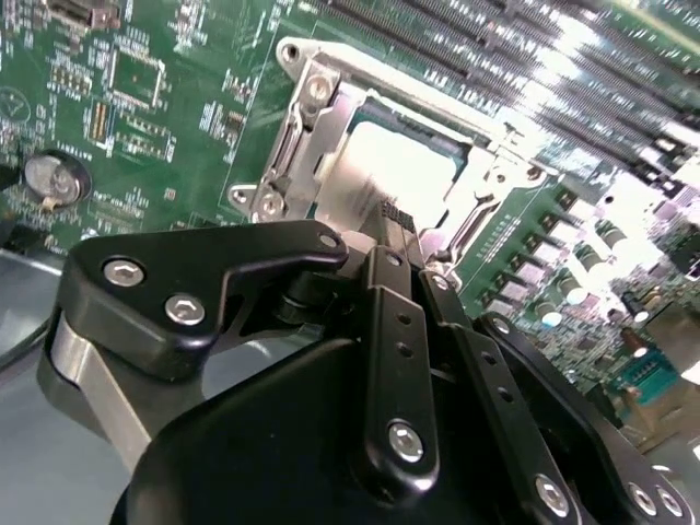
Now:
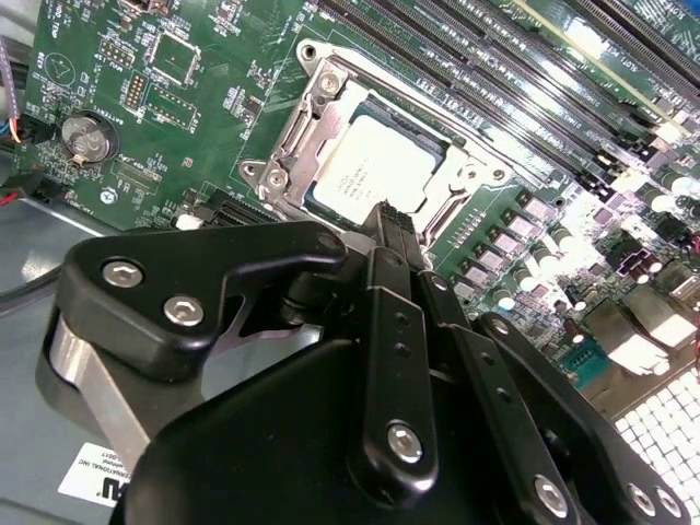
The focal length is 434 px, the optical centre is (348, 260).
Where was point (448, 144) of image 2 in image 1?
[470, 145]
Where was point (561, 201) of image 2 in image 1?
[612, 198]
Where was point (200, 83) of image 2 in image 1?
[170, 104]
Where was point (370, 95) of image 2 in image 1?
[369, 97]
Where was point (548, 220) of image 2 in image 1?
[596, 221]
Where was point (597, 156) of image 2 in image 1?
[656, 141]
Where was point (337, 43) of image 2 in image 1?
[323, 38]
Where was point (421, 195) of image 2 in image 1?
[442, 206]
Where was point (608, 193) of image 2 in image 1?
[675, 186]
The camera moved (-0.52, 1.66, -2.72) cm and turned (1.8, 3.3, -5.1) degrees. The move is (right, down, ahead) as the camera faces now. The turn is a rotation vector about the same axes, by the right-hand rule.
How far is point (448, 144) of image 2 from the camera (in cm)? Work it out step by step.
Same point in image 1: (470, 145)
Lens distortion: small
Without the rotation = (470, 145) rotated by (-1.8, -3.3, 5.1) degrees = (452, 171)
Shift in y = 171 - 144 = 27 px
Pixels from centre = 171 - 260 = -89 px
Depth = (focal length × move down - pixels from centre × move ahead) / shift = (434 × 1.66 - (-89) × (-2.72)) / 27 = (720.44 - 242.08) / 27 = 478.36 / 27 = 17.7 cm
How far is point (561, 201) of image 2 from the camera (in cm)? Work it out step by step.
Same point in image 1: (612, 198)
Lens distortion: small
Without the rotation = (612, 198) rotated by (-1.8, -3.3, 5.1) degrees = (582, 235)
Shift in y = 235 - 201 = 34 px
Pixels from centre = 235 - 260 = -25 px
Depth = (focal length × move down - pixels from centre × move ahead) / shift = (434 × 1.66 - (-25) × (-2.72)) / 34 = (720.44 - 68) / 34 = 652.44 / 34 = 19.2 cm
